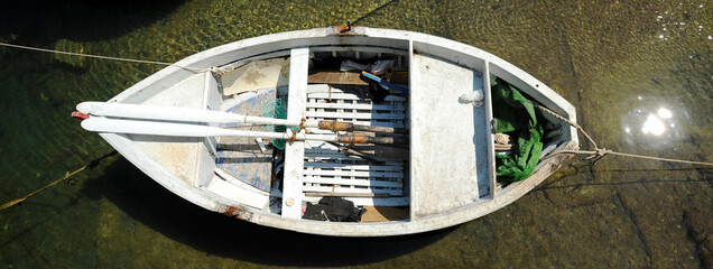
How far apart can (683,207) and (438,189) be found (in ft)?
13.1

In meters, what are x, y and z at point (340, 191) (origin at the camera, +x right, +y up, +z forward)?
(-0.21, -0.72, 5.32)

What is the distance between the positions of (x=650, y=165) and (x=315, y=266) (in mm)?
5093

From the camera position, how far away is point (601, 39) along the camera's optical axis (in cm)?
661

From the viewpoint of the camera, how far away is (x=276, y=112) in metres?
5.52

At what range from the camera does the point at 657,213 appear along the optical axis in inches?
236

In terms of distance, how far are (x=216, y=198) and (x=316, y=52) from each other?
215 centimetres

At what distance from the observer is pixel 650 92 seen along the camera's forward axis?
6406 mm

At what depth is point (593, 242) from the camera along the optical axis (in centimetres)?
592

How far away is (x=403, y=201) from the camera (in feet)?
17.3

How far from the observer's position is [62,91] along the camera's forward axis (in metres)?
6.40

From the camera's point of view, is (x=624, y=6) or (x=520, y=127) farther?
(x=624, y=6)

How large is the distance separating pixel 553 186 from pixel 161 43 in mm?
6366

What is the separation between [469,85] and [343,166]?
6.04 ft

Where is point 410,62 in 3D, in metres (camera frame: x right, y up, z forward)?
(0.64, 0.85, 4.94)

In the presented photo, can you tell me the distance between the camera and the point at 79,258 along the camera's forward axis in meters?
5.96

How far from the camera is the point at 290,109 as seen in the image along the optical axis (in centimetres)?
488

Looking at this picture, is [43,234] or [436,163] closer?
[436,163]

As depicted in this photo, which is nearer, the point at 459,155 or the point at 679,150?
the point at 459,155

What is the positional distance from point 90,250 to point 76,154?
1422 mm

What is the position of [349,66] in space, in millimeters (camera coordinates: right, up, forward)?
(-95, 887, 5504)
